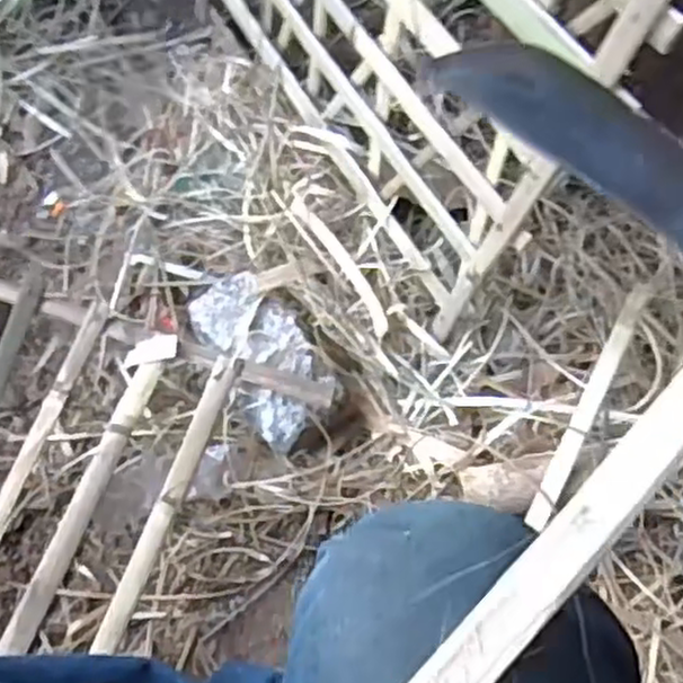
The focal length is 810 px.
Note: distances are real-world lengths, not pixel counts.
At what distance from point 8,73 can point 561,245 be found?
2.103ft

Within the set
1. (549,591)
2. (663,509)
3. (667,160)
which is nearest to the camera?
(549,591)

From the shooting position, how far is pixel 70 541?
2.328 feet

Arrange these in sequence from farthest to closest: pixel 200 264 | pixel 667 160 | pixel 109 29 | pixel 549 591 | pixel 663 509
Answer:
pixel 109 29 > pixel 200 264 > pixel 663 509 > pixel 667 160 > pixel 549 591

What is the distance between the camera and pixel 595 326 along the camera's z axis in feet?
2.419

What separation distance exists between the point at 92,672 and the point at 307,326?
1.115ft

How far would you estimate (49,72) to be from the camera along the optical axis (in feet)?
3.030

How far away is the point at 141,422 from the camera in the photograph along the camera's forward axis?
749 mm

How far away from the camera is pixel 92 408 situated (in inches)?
30.87

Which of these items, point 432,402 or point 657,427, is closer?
point 657,427

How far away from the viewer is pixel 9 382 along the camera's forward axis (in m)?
0.772

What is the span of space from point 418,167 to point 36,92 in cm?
48.6

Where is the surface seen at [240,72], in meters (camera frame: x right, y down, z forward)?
(-0.108, -0.287, 0.852)

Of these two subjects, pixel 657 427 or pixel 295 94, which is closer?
pixel 657 427

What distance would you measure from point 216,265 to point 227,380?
15.2 centimetres

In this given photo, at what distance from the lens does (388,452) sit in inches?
29.35

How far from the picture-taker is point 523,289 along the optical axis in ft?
2.515

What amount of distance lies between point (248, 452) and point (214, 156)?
32.3cm

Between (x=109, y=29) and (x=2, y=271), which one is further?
(x=109, y=29)

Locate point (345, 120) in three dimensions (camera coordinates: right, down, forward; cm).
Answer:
(0.4, -21.5, 77.8)

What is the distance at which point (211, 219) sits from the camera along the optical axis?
31.50 inches

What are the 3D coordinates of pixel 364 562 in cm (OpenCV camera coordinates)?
(0.8, 8.0, 29.6)

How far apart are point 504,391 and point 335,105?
0.320 m
